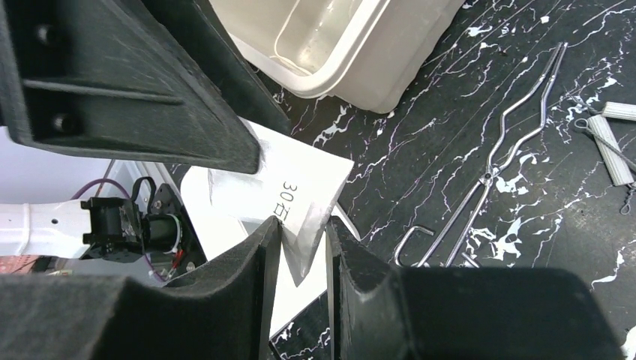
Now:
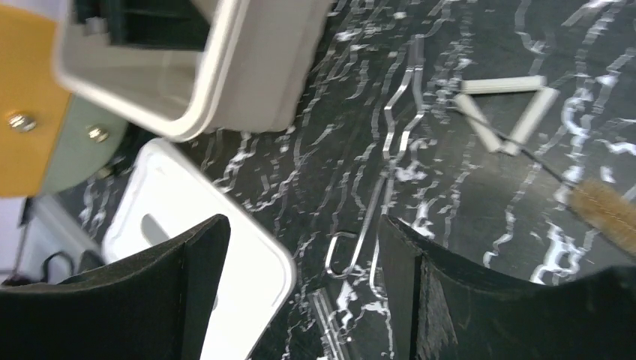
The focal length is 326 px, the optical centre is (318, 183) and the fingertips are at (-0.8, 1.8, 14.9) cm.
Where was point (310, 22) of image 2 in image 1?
[444, 12]
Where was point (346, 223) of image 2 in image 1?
[427, 220]
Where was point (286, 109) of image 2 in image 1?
[395, 94]
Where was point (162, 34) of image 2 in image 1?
out of view
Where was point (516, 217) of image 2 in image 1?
[628, 260]
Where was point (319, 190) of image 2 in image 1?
[405, 180]
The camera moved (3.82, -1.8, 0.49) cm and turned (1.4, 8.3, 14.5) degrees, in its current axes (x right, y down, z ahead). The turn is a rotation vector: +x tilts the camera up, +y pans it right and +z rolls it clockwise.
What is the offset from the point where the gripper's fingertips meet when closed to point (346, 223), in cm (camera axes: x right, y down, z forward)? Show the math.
Same point in image 1: (427, 220)
Lens distortion: small
With the camera's turn undone = (427, 220) rotated by (-1.4, -8.3, -14.5) degrees = (384, 205)
Parallax in x = 384 - 346 = 38 px
Pixels from centre = 384 - 318 = 66 px
Depth = (focal length × move right - pixels from centre × move ahead) / parallax = (326 × 3.82 - 66 × 0.49) / 38 = (1245.32 - 32.34) / 38 = 1212.98 / 38 = 31.9 cm
Right of the camera = (x - centre x) × depth / focal length = (346 - 318) × 31.9 / 326 = 2.7 cm
Down from the camera = (y - centre y) × depth / focal length = (223 - 183) × 31.9 / 326 = 3.9 cm
Offset = (right, down, depth) - fingertips = (2.7, 3.9, 31.9) - (-0.8, 1.8, 14.9) = (3.5, 2.1, 17.0) cm
Between the fingers? no
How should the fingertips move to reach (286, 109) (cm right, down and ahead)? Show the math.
Same point in image 1: (395, 94)
Lens distortion: small
With the camera's turn undone = (395, 94) rotated by (-1.4, -8.3, -14.5) degrees = (324, 94)
Parallax in x = 324 - 286 = 38 px
Pixels from centre = 324 - 318 = 6 px
Depth = (focal length × move right - pixels from centre × move ahead) / parallax = (326 × 3.82 - 6 × 0.49) / 38 = (1245.32 - 2.94) / 38 = 1242.38 / 38 = 32.7 cm
Right of the camera = (x - centre x) × depth / focal length = (286 - 318) × 32.7 / 326 = -3.2 cm
Down from the camera = (y - centre y) × depth / focal length = (109 - 183) × 32.7 / 326 = -7.4 cm
Offset = (right, down, depth) - fingertips = (-3.2, -7.4, 32.7) - (-0.8, 1.8, 14.9) = (-2.4, -9.2, 17.8) cm
Between the fingers? no
